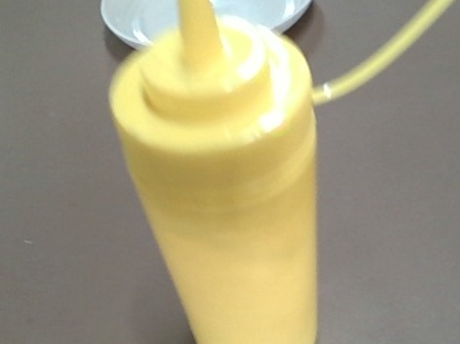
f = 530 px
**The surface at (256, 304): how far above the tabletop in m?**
0.080 metres

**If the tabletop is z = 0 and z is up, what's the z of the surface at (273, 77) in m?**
0.167 metres

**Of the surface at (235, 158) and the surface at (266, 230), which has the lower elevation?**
the surface at (266, 230)

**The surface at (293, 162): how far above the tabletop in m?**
0.146 metres

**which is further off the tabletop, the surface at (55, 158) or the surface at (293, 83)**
the surface at (293, 83)

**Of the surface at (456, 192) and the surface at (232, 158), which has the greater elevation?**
the surface at (232, 158)

